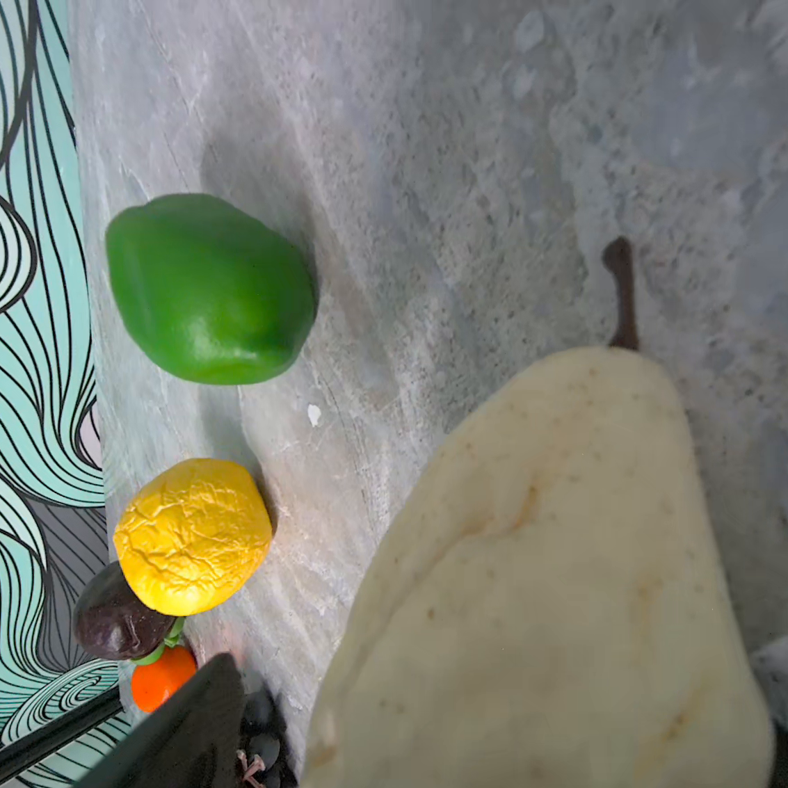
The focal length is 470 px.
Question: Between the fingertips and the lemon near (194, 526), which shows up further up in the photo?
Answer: The lemon near (194, 526).

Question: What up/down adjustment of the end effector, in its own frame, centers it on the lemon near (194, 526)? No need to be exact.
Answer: Down: 31 mm.

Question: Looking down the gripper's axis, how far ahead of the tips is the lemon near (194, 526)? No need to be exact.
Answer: 82 mm.

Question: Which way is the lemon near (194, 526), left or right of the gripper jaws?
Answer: Left.

